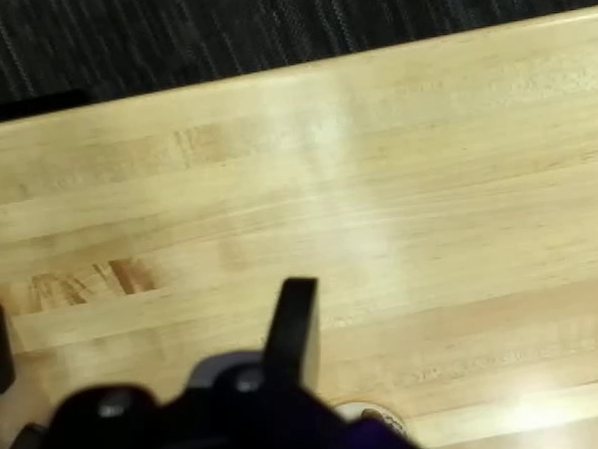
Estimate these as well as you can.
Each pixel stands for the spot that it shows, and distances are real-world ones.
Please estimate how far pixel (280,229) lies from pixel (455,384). 6.7 inches
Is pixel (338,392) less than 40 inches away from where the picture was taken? Yes
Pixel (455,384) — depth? 20.7 inches
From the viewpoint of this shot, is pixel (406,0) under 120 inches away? Yes
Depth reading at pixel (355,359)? 20.9 inches
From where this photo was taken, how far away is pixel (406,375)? 20.9 inches
